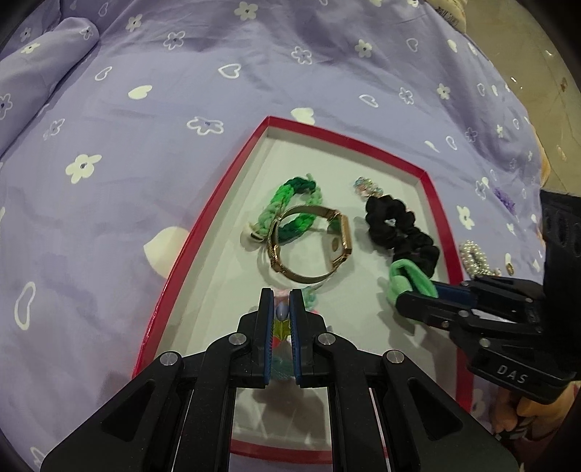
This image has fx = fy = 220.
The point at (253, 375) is 6 cm above the bed.
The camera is 14 cm above the bed.
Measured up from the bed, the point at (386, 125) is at 2 cm.
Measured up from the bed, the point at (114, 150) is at 0 cm.
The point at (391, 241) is 2 cm above the bed.
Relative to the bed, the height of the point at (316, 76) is 3 cm.
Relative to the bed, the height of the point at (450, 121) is 7 cm.
